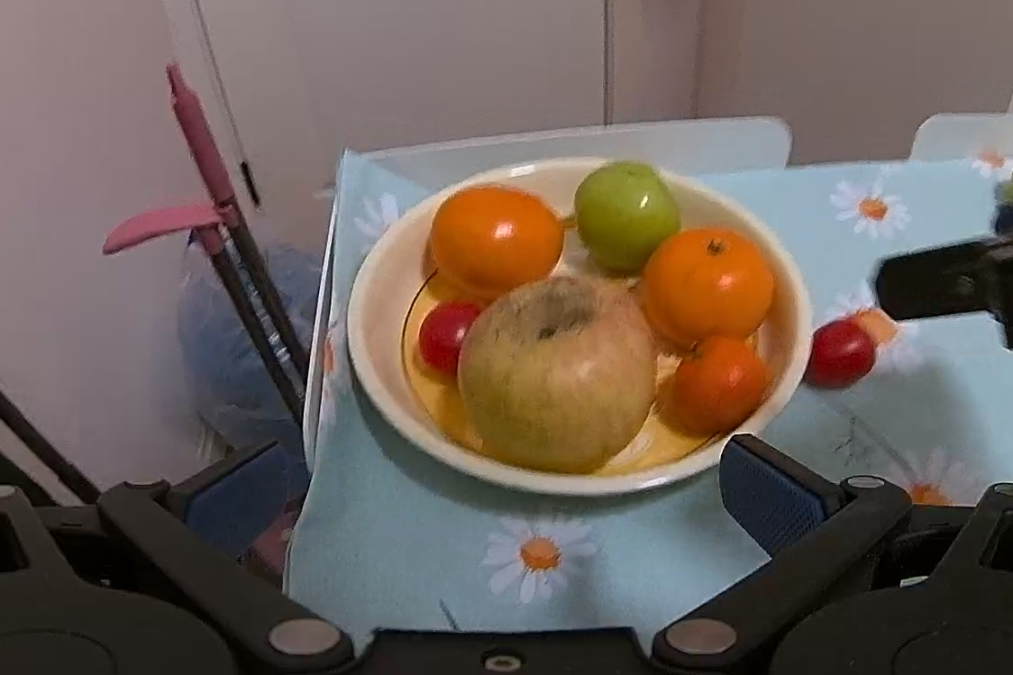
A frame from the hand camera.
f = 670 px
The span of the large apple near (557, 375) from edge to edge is 69 mm.
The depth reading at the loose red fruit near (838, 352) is 268 mm.
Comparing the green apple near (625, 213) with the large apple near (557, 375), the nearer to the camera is the large apple.
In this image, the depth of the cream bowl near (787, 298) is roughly 277 mm.
